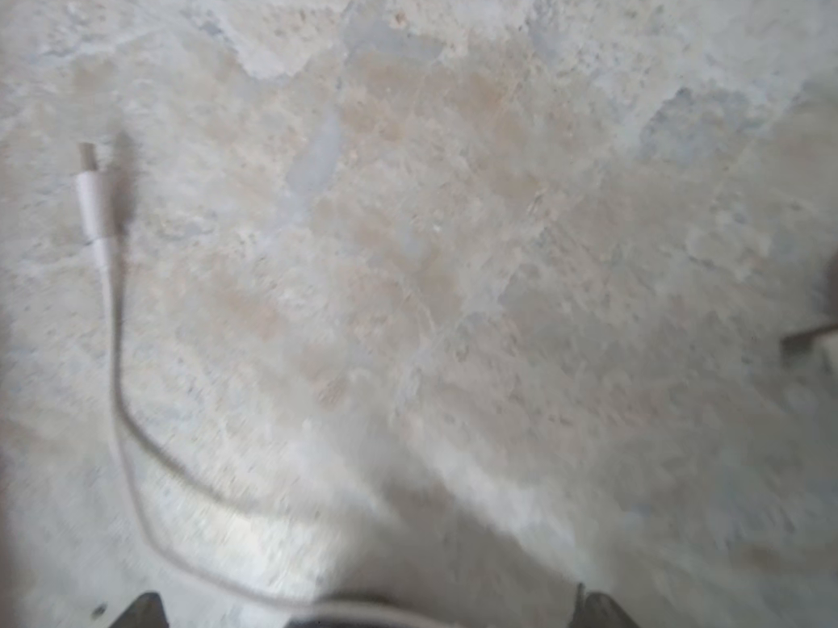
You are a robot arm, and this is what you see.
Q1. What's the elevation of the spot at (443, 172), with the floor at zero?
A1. About 0.0 cm.

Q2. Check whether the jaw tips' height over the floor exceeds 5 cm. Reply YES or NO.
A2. NO.

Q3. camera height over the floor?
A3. About 12.4 cm.

